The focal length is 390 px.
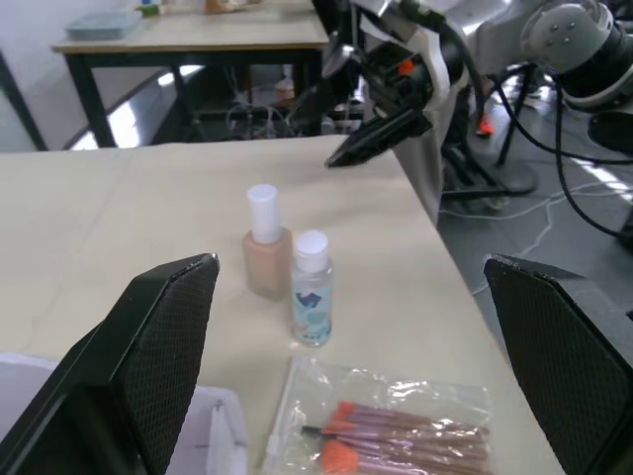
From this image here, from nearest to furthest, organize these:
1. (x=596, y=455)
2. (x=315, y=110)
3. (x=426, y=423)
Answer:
1. (x=596, y=455)
2. (x=426, y=423)
3. (x=315, y=110)

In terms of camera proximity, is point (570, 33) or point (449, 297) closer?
point (570, 33)

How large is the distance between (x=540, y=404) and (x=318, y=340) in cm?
25.1

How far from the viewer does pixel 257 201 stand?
0.31m

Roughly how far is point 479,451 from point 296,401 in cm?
12.8

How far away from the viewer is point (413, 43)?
0.30m

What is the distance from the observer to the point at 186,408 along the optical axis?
8.0cm

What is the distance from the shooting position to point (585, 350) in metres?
0.07

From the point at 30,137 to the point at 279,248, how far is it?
42.99 inches

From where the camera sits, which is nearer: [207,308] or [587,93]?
[207,308]

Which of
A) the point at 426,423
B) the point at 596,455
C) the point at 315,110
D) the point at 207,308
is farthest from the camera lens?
the point at 315,110

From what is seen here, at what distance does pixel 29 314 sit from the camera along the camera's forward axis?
359 millimetres

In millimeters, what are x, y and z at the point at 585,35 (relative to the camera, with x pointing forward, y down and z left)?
(289, -149, -203)

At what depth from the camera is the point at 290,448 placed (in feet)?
0.85

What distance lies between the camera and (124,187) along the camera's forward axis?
53.3 cm

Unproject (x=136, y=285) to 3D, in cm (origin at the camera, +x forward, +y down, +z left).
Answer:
(7.5, 1.0, 3.4)

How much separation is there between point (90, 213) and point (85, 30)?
74.6 cm

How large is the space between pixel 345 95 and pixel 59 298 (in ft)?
1.08

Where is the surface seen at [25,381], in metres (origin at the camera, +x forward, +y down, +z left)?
(0.185, 0.071, 0.139)

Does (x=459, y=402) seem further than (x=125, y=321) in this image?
Yes

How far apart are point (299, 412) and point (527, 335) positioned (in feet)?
0.76

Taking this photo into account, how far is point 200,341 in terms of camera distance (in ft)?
0.28

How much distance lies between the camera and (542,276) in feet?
0.24
